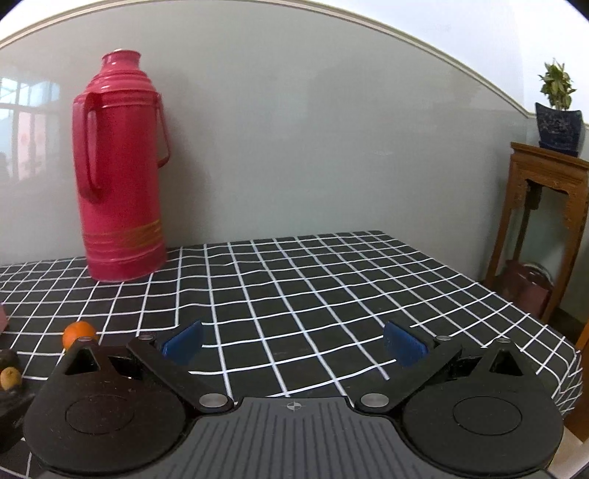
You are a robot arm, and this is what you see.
Input: Camera distance of point <116, 132>?
Output: 29.2 cm.
Input: Which of point <110, 273> or point <300, 134> is the shorter distance from the camera?
Output: Point <110, 273>.
Input: Could you figure out which of point <437, 373> and point <388, 111> is farther away?
Output: Point <388, 111>.
Input: Can you see whether point <204, 66> or point <416, 153> is farther from the camera?
Output: Point <416, 153>.
Input: Based on this photo, what's the distance between point <204, 66> and point <116, 132>?
Output: 24.5 cm.
